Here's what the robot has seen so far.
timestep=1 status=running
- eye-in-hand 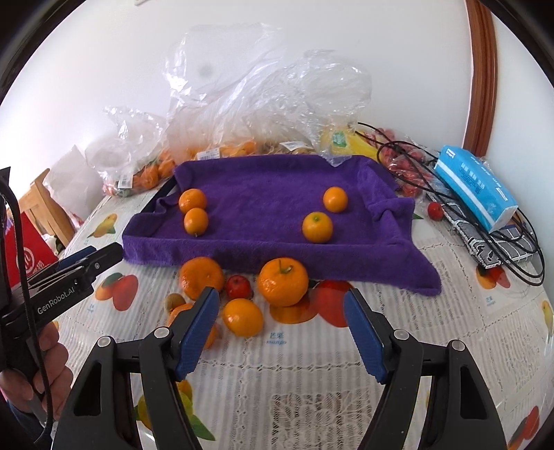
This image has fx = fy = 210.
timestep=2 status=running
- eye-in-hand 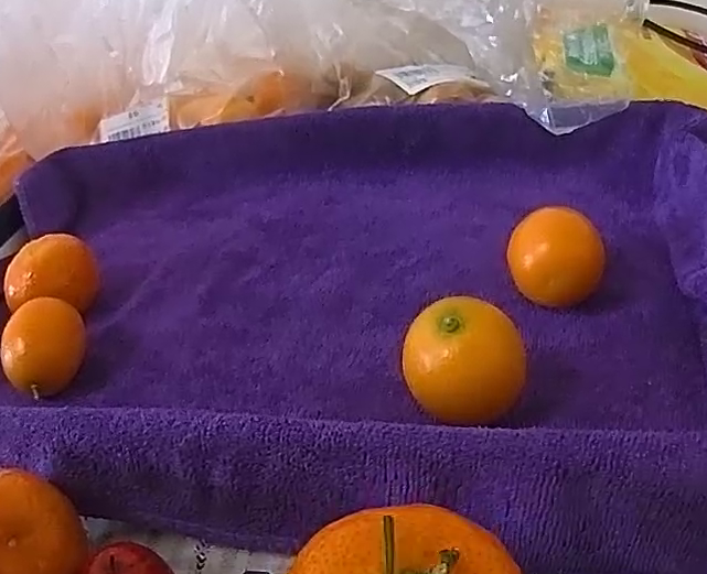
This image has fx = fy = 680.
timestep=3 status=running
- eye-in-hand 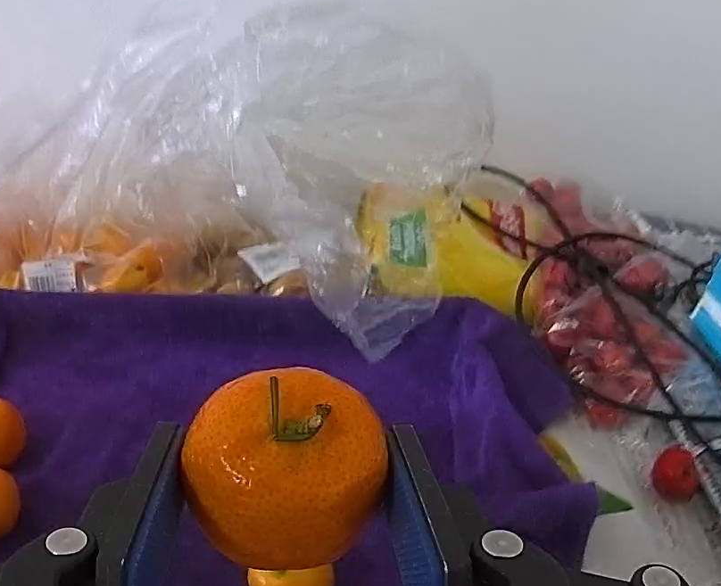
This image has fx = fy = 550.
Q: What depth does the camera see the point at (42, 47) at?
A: 224 millimeters
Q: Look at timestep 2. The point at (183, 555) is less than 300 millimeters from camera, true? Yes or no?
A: Yes
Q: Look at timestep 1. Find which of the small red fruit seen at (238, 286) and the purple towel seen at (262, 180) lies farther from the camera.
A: The purple towel
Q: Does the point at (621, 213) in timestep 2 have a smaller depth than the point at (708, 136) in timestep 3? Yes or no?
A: Yes
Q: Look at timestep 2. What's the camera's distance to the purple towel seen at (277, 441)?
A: 143 millimeters
